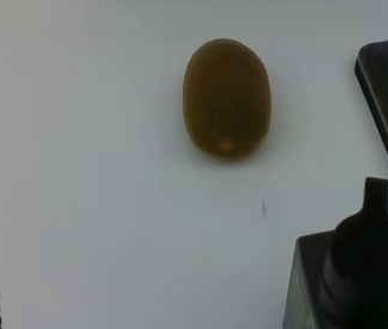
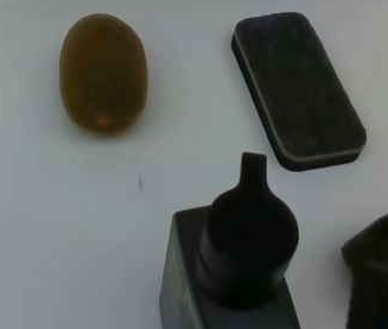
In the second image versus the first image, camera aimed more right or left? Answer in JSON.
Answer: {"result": "right"}
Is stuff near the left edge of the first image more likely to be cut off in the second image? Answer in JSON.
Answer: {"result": "yes"}
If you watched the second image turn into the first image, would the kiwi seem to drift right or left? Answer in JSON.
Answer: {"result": "right"}
